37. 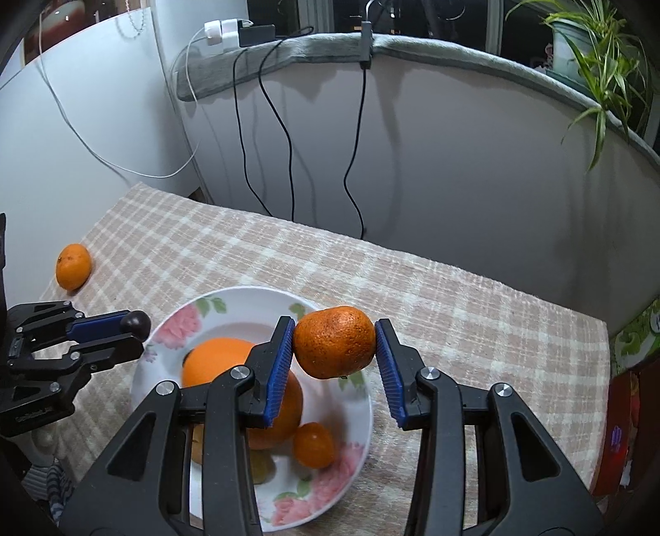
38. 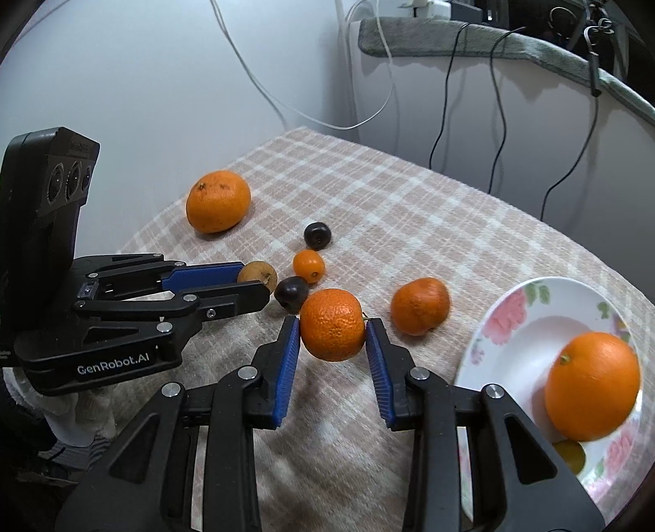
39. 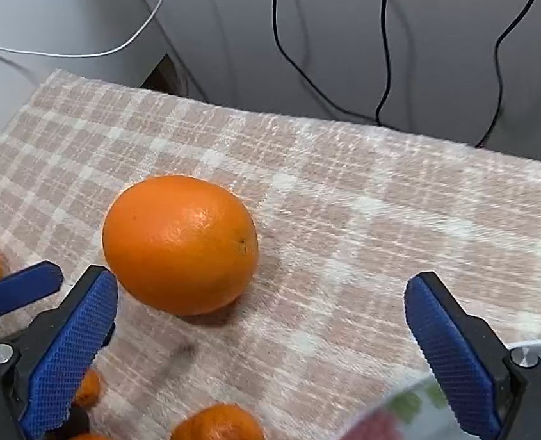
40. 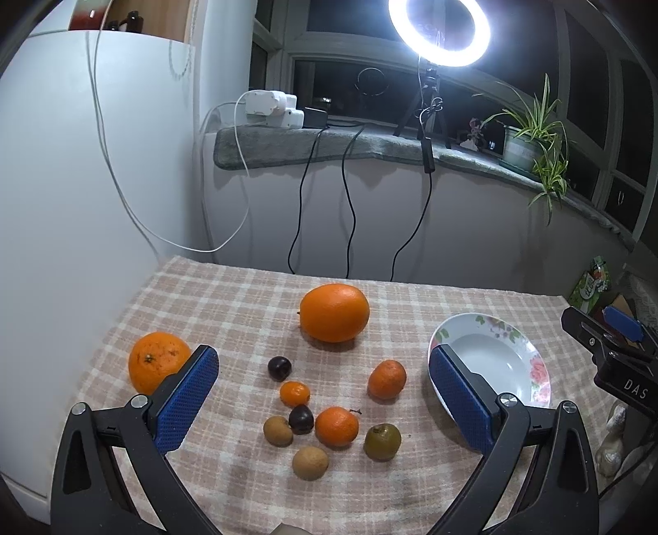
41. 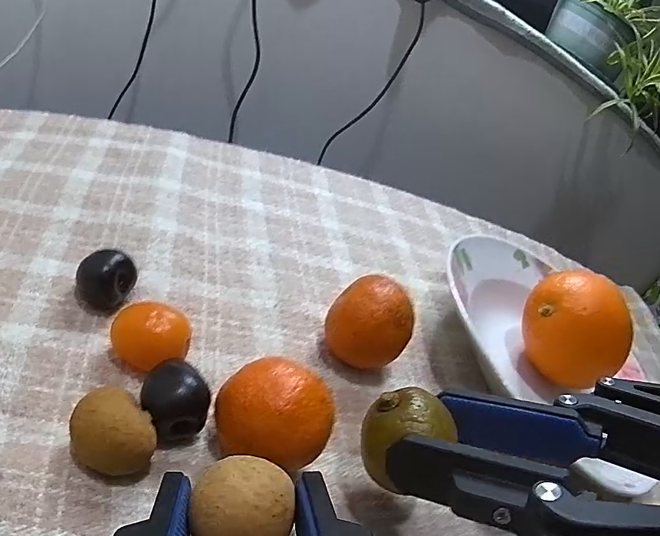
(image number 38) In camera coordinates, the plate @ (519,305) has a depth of 5.1 inches.
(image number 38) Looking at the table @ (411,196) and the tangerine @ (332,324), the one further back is the table.
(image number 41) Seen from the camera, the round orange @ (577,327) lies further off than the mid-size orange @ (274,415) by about 3.6 inches.
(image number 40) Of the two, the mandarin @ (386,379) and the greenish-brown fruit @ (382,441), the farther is the mandarin.
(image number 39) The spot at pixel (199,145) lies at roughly 9.7 inches from the camera.
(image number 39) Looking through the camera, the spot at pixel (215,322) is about 7.7 inches away.
